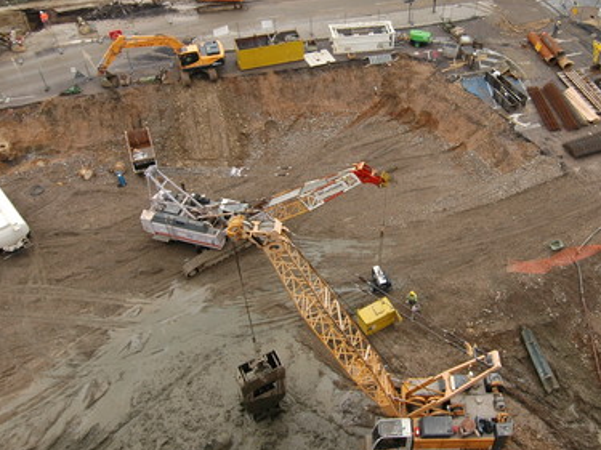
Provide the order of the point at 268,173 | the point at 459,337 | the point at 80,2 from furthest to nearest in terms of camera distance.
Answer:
the point at 80,2 → the point at 268,173 → the point at 459,337

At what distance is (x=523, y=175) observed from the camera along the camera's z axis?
36928 millimetres

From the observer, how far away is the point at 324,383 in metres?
30.5

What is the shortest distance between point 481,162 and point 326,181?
12899mm

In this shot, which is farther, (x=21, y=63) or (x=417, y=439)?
(x=21, y=63)

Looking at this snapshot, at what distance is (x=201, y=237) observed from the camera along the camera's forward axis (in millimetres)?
35155

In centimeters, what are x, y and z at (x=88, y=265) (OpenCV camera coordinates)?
(-1168, 214, 3623)

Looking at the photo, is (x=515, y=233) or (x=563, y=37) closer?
(x=515, y=233)

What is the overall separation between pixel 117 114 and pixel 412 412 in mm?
28724

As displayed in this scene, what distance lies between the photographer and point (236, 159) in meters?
42.1

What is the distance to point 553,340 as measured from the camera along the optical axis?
3117 centimetres

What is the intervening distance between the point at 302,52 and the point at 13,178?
69.1ft

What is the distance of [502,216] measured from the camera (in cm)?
3526

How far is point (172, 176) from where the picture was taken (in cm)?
4074

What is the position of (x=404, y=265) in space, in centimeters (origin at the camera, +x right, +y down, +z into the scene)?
(585, 221, 3408)

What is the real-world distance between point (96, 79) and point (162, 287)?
743 inches

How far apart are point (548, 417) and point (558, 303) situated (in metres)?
6.17

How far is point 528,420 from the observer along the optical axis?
2836 centimetres

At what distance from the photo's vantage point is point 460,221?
35447 mm

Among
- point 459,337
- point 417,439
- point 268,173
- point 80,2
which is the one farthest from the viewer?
point 80,2

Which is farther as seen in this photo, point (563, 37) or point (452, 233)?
point (563, 37)

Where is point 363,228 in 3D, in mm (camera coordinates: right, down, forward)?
(3751, 165, 36264)

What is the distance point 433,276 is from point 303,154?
521 inches
